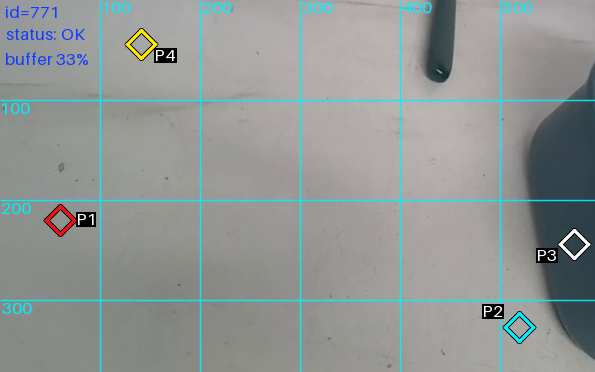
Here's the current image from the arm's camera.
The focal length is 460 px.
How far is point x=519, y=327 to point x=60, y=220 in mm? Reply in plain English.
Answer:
The straight-line distance between point x=519, y=327 and point x=60, y=220 is 205 millimeters.
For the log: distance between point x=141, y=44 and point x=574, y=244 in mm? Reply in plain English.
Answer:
The actual distance between point x=141, y=44 and point x=574, y=244 is close to 214 millimeters.
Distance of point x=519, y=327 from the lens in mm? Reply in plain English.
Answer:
Point x=519, y=327 has a depth from the camera of 218 millimeters.
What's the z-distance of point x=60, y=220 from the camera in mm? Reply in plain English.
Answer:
The camera sees point x=60, y=220 at a depth of 186 millimeters.
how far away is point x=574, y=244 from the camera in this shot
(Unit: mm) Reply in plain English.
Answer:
The camera sees point x=574, y=244 at a depth of 204 millimeters.
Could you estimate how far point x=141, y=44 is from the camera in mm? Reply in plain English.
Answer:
Seen from the camera, point x=141, y=44 lies at a depth of 216 millimeters.
